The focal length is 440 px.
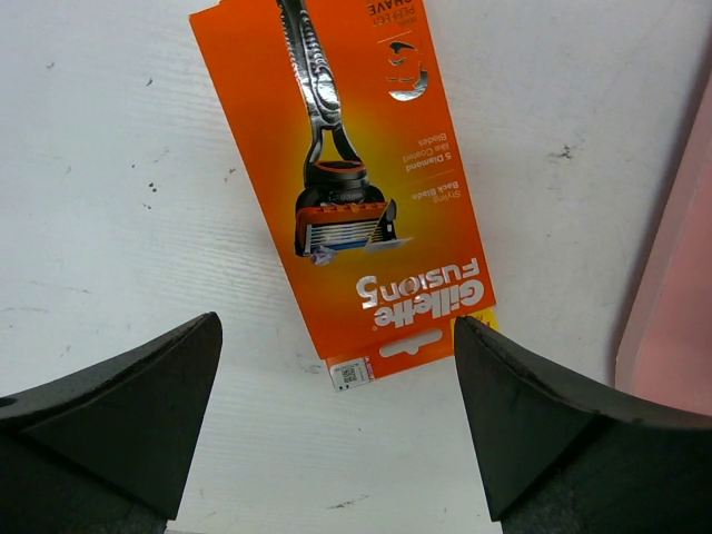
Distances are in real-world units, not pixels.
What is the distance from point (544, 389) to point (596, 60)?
0.210 meters

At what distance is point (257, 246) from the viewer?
24.1 centimetres

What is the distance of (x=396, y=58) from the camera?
19.5 centimetres

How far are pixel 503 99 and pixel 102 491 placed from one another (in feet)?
0.757

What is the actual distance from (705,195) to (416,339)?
163 mm

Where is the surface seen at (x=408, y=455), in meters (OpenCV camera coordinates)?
(0.036, 0.121, 0.288)

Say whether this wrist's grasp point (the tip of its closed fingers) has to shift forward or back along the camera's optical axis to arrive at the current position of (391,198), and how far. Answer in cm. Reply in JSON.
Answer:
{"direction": "forward", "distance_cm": 6.5}

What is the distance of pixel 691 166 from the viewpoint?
22.0 cm

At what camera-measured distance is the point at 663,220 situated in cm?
23.3

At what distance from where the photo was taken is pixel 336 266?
22.3 centimetres

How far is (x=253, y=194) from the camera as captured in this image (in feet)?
0.761

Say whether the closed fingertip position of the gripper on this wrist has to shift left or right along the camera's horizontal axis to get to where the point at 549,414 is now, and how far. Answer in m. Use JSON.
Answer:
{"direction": "right", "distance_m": 0.040}

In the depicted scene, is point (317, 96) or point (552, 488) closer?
point (552, 488)

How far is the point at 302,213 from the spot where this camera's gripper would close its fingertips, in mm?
82

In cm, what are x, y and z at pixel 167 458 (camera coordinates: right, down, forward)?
(-4.6, 4.6, 10.7)

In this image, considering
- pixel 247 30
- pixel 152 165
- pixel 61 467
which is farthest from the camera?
pixel 152 165

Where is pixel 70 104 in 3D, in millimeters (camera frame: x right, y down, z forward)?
(-140, -83, 214)

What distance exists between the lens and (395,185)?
0.213m

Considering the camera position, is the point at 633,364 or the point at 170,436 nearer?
the point at 170,436

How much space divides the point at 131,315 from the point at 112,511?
18.5 centimetres

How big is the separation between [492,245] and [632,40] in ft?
0.406

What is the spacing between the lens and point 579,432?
68mm

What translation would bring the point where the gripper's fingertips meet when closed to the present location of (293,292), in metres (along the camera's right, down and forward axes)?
(-0.026, -0.007, 0.078)

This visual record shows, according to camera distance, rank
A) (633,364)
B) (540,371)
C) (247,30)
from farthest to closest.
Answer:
1. (633,364)
2. (247,30)
3. (540,371)

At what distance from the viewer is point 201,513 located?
293 mm

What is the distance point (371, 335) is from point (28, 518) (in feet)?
0.587
